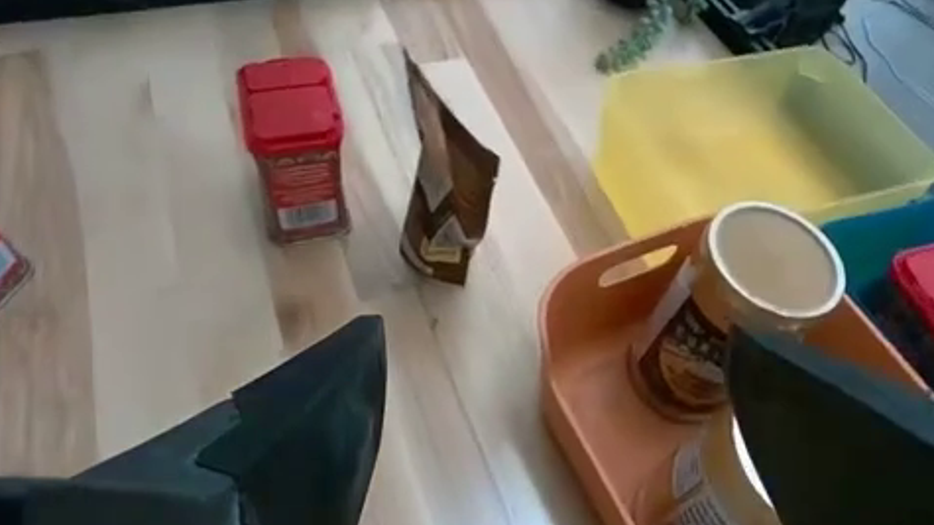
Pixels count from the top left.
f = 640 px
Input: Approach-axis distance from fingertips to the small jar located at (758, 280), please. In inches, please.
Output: 5.4 inches
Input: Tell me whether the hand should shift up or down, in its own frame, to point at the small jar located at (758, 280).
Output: down
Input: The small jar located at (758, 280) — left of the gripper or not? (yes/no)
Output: no
